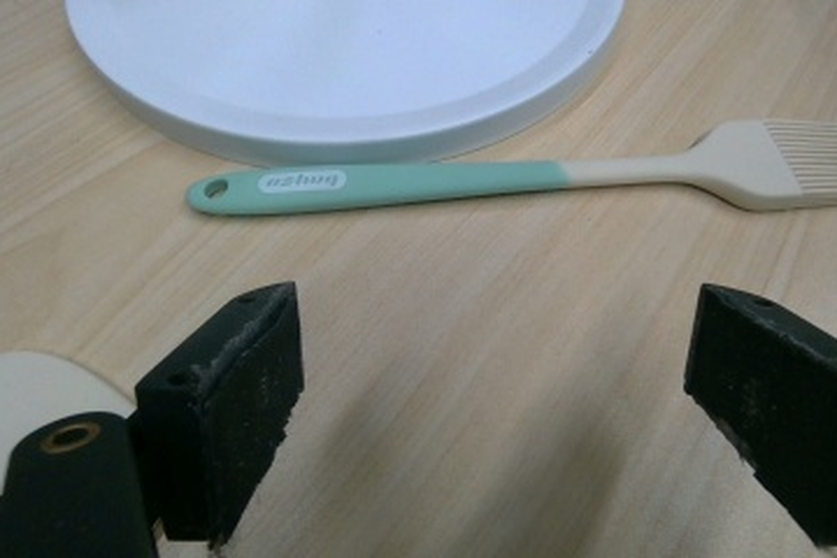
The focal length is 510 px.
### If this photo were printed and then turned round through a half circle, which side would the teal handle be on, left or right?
right

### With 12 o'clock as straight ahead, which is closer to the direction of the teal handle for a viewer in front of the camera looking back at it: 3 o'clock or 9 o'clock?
3 o'clock

